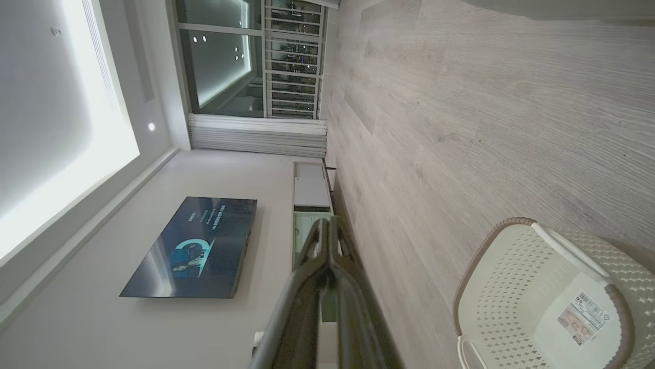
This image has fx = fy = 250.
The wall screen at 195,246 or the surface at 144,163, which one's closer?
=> wall screen at 195,246
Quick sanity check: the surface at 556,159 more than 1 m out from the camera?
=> No.
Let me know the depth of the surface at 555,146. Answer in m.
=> 0.490
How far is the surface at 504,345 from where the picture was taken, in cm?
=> 49.3
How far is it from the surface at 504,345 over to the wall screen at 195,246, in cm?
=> 218.9
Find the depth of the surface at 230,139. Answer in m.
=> 4.105
